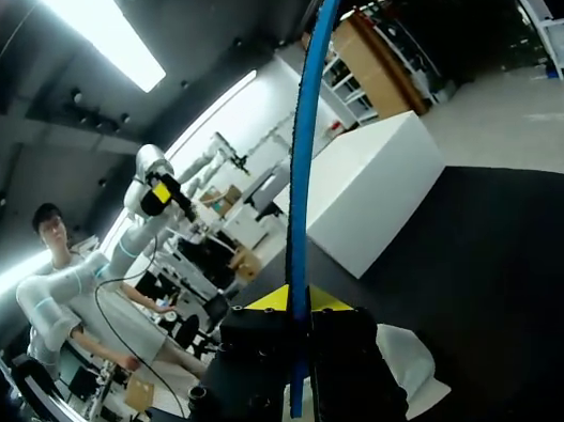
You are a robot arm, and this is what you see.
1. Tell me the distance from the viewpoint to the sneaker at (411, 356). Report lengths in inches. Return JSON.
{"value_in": 5.0}
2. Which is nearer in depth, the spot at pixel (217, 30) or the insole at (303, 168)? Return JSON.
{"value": "insole at (303, 168)"}
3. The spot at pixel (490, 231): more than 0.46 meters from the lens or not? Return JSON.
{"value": false}
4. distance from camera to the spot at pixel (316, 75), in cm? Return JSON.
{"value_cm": 7.6}
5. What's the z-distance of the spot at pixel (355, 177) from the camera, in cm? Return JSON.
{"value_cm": 33.7}
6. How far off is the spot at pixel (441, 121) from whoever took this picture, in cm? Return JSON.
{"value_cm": 197.9}
